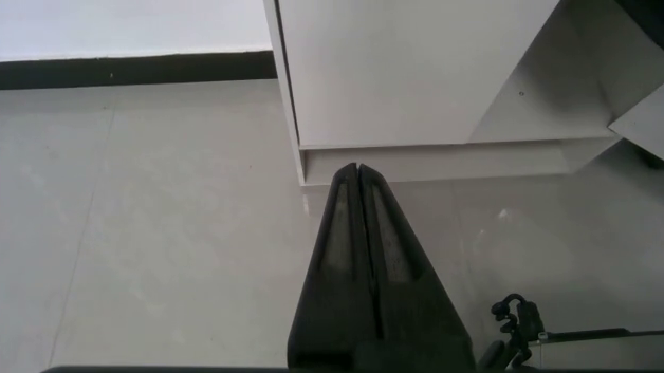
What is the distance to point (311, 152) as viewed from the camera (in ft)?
1.978

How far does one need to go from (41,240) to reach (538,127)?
2.550 ft

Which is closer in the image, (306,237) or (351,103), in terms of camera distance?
(351,103)

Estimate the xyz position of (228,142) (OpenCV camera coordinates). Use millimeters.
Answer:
(-188, -80, 629)

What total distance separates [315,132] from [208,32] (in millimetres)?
310

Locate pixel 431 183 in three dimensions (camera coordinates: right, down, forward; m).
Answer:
(0.174, -0.005, 0.605)

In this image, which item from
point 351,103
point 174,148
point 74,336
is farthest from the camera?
point 174,148

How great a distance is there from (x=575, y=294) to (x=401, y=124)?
15.34 inches

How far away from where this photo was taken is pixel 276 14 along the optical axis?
0.958 feet

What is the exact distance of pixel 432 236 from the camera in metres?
0.564

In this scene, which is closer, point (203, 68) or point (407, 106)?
point (407, 106)

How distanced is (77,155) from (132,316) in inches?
12.31

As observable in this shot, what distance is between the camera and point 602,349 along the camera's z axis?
1.636ft

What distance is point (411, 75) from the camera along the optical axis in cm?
36.6

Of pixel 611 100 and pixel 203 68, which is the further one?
pixel 203 68

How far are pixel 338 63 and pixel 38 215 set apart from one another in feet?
1.845

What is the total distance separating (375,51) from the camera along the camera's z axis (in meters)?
0.335

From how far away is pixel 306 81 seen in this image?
14.42 inches

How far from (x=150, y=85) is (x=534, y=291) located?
77.4 centimetres

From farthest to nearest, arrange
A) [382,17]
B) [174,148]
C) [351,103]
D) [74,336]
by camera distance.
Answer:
1. [174,148]
2. [74,336]
3. [351,103]
4. [382,17]

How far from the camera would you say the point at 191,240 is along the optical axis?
0.551m

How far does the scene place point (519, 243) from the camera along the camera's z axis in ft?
1.844

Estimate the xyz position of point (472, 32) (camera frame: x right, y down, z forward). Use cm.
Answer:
(13.0, -14.3, 32.3)
